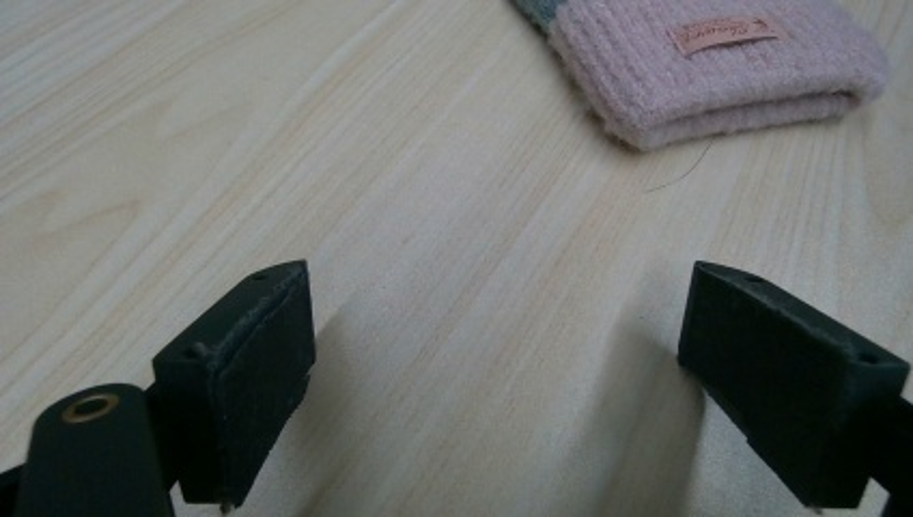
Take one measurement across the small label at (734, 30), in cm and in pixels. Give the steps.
True size ≈ 2.9 cm
Edges: (674, 41), (775, 23)
Apparent size = sqrt((775 - 674)^2 + (41 - 23)^2) = 103 px
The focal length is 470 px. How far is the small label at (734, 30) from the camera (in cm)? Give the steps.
Depth = focal length * true size / apparent size = 470 * 2.9 / 103 = 13.2 cm
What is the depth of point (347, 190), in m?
0.124
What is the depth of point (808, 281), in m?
0.113
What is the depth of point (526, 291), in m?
0.111
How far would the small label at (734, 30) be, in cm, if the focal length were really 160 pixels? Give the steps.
Depth = focal length * true size / apparent size = 160 * 2.9 / 103 = 4.5 cm
